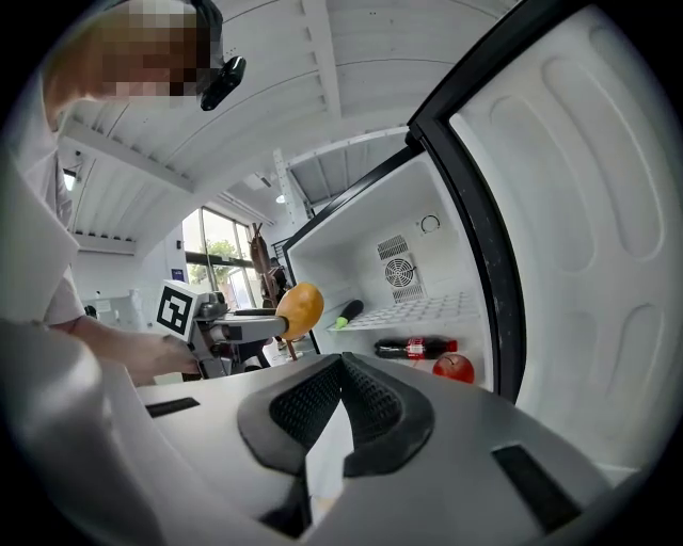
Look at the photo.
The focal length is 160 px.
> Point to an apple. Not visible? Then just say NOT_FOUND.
(x=455, y=368)
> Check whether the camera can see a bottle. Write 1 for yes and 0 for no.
1
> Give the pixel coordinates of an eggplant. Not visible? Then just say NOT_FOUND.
(x=349, y=314)
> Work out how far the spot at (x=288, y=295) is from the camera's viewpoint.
Relative to the camera, the spot at (x=288, y=295) sits at a depth of 231 mm.
